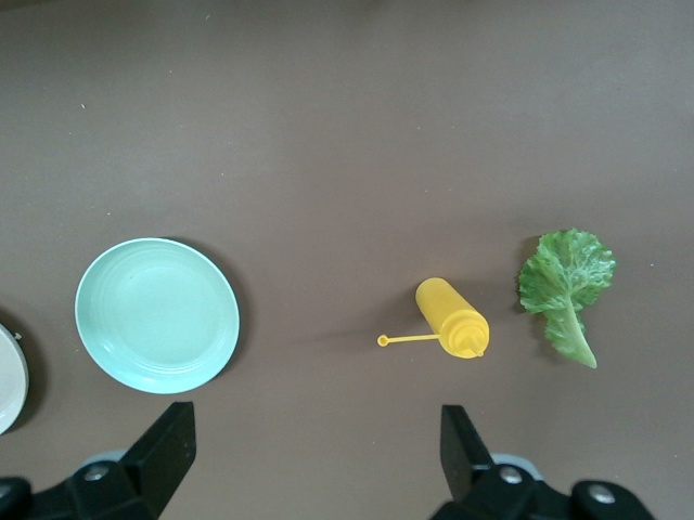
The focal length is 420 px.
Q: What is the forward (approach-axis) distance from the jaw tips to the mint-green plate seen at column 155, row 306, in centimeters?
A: 36.1 centimeters.
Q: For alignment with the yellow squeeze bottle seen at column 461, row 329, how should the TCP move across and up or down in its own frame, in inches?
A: The gripper should go 4.5 inches to the right and 1.1 inches down.
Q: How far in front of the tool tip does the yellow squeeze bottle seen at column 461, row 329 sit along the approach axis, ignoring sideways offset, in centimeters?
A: Close to 21.8 centimeters.
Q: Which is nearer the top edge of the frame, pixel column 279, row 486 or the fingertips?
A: The fingertips are closer to the top edge than pixel column 279, row 486.
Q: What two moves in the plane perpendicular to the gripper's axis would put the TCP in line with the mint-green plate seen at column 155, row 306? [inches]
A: In the tool frame, pointing the fingers straight at the mint-green plate seen at column 155, row 306 calls for a shift of 9.0 inches to the left and 1.5 inches down.
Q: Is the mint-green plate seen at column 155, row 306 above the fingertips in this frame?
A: Yes.
